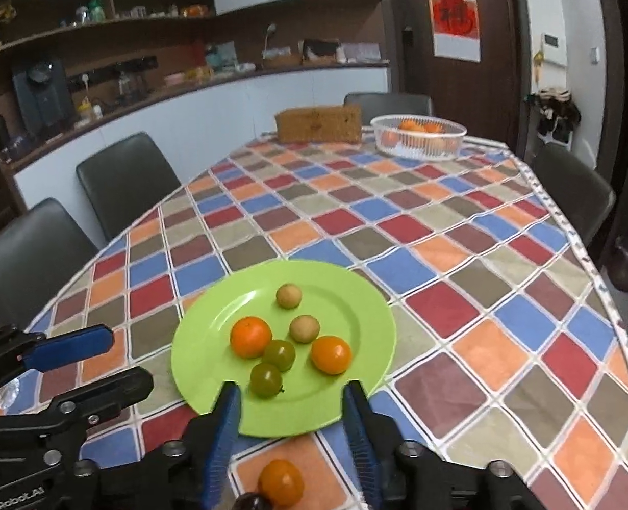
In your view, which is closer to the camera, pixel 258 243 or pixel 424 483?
pixel 424 483

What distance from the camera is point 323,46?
174.8cm

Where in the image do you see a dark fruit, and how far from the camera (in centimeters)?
[252, 507], 15.2 centimeters

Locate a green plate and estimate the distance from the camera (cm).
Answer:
[369,305], 31.0 cm

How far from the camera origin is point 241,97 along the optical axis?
1772 mm

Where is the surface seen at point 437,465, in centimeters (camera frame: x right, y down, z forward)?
(3.3, 5.2, 6.3)

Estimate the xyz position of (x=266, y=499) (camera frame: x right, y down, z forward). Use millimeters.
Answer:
(-29, 159, 159)

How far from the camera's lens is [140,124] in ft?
3.574

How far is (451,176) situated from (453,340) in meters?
0.470

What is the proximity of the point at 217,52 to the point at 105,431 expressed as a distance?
2.485 m

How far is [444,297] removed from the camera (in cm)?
33.5

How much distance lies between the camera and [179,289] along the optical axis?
15.32 inches

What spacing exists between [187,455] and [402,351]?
248mm

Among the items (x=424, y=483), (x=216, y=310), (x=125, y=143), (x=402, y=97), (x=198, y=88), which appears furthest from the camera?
(x=198, y=88)

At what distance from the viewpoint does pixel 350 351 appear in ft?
0.840

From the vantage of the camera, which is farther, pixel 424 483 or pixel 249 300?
pixel 249 300

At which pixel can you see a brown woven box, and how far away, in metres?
(319, 124), 0.882 metres

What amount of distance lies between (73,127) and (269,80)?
1.191 meters

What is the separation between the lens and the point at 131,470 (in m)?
0.057

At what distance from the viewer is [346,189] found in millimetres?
595
